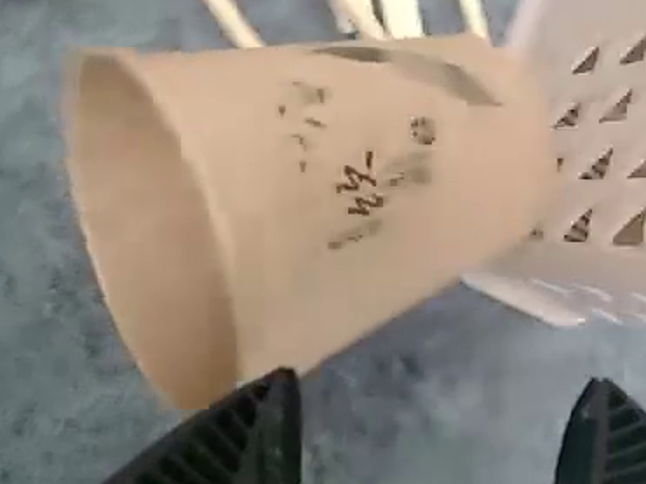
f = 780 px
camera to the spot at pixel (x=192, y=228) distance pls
It's about 18.0 centimeters away.

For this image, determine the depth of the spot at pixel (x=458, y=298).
Depth: 23.1 centimeters.

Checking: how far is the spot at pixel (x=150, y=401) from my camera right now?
That's 18.4 centimeters.

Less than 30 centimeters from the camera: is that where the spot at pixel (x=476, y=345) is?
Yes.

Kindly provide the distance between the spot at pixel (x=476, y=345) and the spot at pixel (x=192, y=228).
Best guess: 9.9 centimeters.

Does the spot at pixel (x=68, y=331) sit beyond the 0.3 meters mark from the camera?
No.

